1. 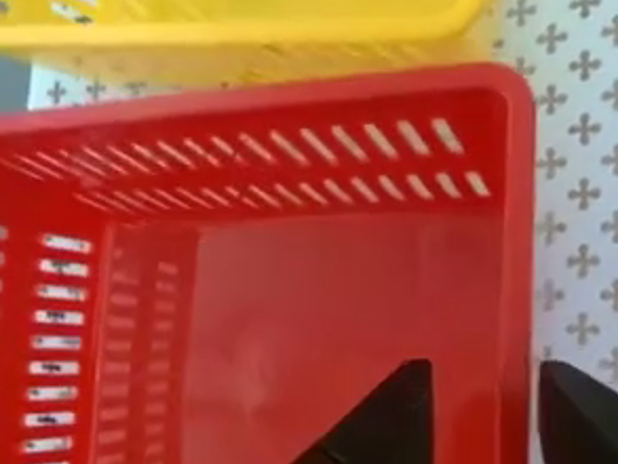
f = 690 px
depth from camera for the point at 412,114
4.9 inches
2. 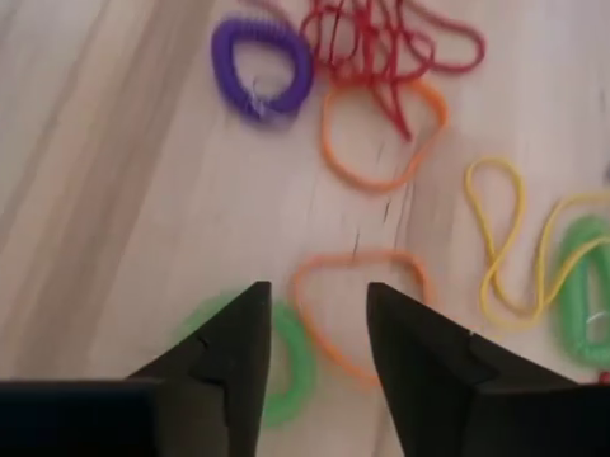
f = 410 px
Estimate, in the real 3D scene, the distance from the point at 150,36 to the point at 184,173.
2.9 inches
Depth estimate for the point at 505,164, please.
7.6 inches
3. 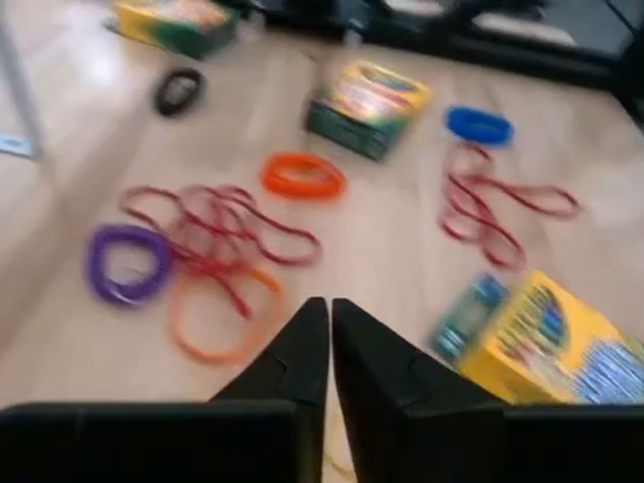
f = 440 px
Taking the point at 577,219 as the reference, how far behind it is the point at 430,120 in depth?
2.5 inches
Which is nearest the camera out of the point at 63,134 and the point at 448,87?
the point at 63,134
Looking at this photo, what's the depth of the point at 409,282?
10.4 inches
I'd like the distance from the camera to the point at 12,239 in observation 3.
9.2 inches
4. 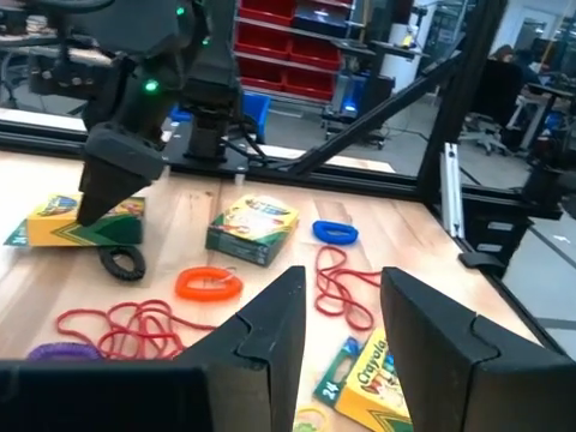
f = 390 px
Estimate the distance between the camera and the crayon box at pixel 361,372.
10.7 inches
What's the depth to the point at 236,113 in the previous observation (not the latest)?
14.0 inches
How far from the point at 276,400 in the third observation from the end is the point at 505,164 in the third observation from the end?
5.7 inches
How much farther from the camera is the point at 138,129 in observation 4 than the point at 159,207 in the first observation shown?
5.9 inches
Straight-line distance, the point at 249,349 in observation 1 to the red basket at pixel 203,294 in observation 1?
0.9 inches
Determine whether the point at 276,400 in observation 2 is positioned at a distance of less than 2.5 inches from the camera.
no
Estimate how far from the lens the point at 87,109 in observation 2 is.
7.0 inches
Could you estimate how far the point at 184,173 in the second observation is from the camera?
6.9 inches
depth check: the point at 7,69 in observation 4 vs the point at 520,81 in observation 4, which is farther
the point at 520,81 in observation 4
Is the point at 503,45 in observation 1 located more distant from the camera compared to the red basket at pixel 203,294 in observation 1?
no
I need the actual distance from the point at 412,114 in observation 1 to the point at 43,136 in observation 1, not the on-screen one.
3.3 inches
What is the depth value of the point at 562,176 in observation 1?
6.2 inches
